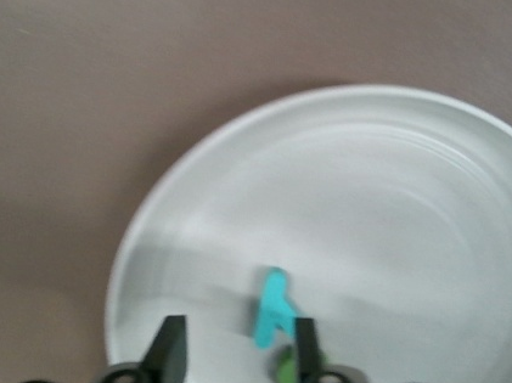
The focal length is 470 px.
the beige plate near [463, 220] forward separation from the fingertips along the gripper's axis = 36 mm
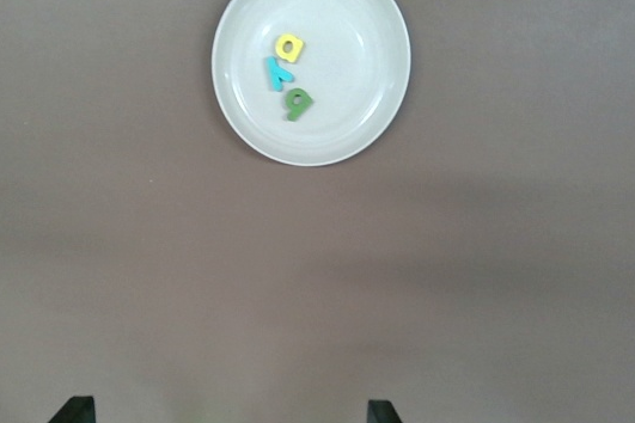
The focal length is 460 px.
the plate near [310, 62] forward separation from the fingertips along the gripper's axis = 341 mm
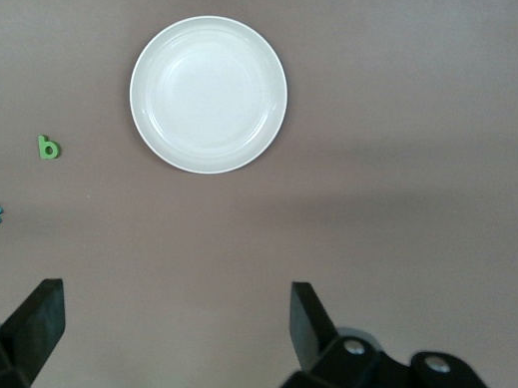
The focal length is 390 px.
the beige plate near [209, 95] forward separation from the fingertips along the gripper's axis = 354 mm
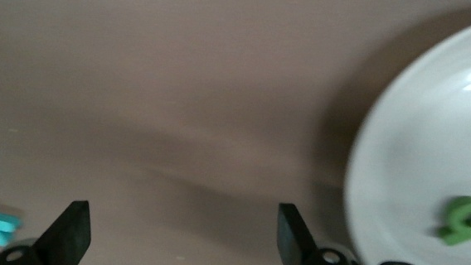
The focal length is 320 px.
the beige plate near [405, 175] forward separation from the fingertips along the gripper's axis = 33 mm
